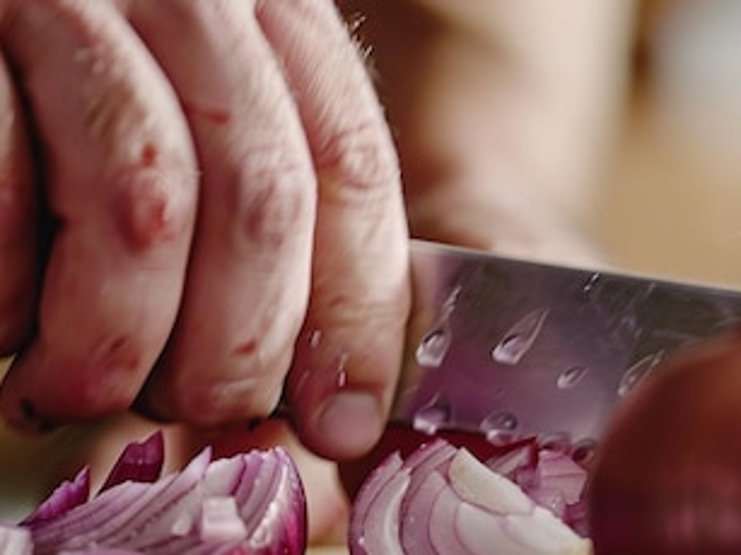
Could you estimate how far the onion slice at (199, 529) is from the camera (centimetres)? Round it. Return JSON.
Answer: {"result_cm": 56}
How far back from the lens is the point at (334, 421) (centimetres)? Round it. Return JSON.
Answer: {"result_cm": 60}
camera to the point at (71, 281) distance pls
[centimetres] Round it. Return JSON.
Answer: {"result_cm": 56}
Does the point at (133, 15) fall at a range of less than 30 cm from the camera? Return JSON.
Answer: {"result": false}
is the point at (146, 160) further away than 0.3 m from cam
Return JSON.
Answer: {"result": true}
